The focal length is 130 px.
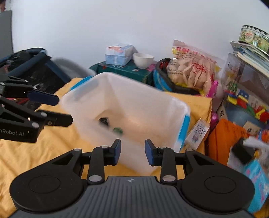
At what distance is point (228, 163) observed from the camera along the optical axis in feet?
0.737

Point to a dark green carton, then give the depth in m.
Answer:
[124,71], 0.548 m

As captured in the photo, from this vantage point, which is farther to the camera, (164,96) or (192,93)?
(192,93)

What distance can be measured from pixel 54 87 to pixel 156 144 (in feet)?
2.759

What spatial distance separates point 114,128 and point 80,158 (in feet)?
1.012

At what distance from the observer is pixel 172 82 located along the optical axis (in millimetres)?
485

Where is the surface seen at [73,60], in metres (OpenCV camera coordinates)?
(-0.492, -0.432, 0.878)

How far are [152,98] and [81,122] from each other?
0.193m

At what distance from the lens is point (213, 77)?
1.378 ft

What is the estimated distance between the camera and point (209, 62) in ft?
1.503

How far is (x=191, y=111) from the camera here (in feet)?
1.355

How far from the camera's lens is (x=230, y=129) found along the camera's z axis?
0.322 metres

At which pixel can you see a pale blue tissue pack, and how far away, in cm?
[118, 54], 54.3 cm

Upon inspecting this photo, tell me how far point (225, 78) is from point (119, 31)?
62.2cm

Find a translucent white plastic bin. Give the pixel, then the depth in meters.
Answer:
(127, 107), 0.397 meters

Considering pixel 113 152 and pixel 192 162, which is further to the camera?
pixel 113 152

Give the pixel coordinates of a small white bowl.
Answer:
(143, 59)

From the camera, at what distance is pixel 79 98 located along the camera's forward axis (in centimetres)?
30.7

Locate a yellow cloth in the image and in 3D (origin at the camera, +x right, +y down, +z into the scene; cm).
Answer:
[30,154], at (-30.4, 12.2, 25.8)

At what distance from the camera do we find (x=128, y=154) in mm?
249

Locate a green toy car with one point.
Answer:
[118, 130]

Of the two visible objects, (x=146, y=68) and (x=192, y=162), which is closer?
(x=192, y=162)

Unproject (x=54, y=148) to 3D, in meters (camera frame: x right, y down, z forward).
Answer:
(-0.228, 0.102, 0.294)
